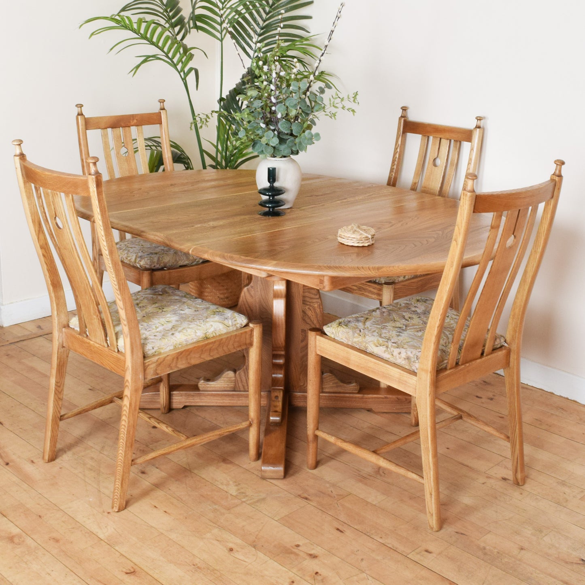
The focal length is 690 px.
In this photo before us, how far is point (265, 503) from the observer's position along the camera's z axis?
2.00 meters

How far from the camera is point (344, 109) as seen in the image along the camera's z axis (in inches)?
126

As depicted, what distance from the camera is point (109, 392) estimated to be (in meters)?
2.63

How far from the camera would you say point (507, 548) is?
6.03 ft

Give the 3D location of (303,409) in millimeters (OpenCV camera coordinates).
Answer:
(39, 432, 2564)

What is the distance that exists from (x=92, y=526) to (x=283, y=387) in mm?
794

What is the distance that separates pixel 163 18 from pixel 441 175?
1.53m

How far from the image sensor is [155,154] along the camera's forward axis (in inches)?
131

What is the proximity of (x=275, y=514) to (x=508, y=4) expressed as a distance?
2025 mm

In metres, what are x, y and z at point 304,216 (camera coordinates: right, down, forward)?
(0.04, -0.24, 2.23)

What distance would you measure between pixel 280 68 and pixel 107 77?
60.0 inches

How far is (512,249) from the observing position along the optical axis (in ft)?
5.68

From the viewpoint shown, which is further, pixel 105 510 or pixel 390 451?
pixel 390 451

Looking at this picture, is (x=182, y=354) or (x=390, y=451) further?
(x=390, y=451)

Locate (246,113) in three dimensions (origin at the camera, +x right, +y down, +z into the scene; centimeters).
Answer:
(-14, -54, 209)

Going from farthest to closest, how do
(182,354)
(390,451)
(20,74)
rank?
(20,74) > (390,451) > (182,354)

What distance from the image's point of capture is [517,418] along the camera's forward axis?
6.77 feet

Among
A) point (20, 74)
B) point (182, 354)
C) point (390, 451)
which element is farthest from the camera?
point (20, 74)

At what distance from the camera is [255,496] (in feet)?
6.66

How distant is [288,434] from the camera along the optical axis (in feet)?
7.85

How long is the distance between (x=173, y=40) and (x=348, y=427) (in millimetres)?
1962

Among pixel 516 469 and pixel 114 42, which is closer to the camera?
pixel 516 469

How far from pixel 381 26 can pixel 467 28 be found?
0.45 meters
